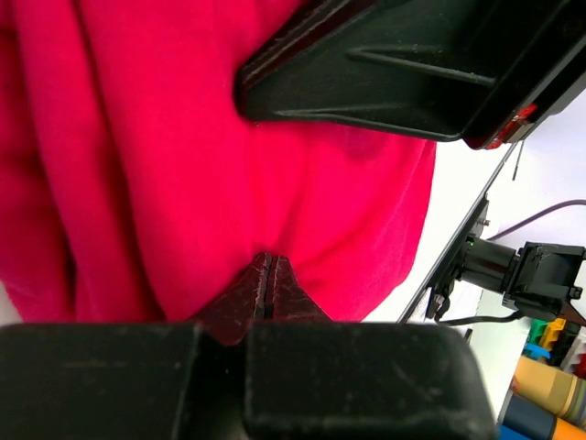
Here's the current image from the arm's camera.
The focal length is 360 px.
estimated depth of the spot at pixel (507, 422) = 77.3 in.
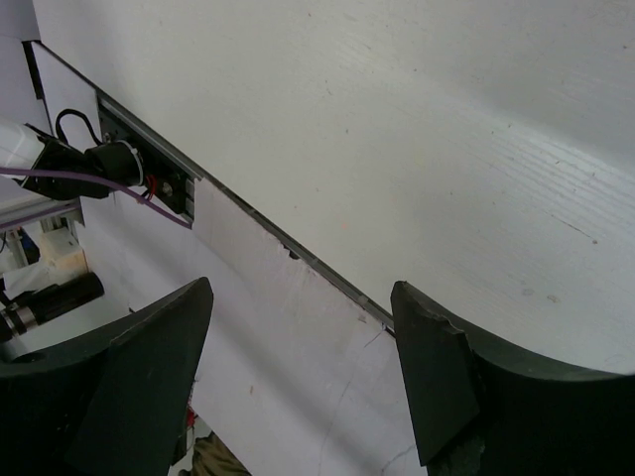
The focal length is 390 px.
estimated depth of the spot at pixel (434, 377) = 3.9 in.
